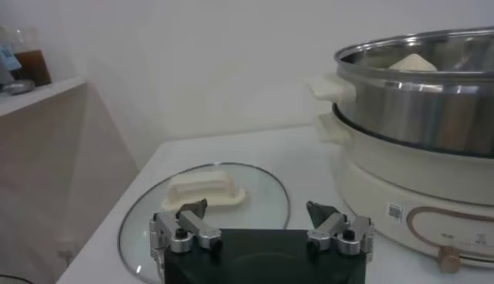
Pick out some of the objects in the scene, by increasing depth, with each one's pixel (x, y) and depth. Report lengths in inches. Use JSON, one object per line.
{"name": "stainless steel steamer pot", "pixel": [450, 109], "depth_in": 8.5}
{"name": "white electric cooker", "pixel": [438, 205], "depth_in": 10.2}
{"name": "glass pot lid", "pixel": [265, 204], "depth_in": 17.0}
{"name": "small metal bowl", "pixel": [17, 87], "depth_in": 21.5}
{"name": "brown jar", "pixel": [24, 42], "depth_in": 23.0}

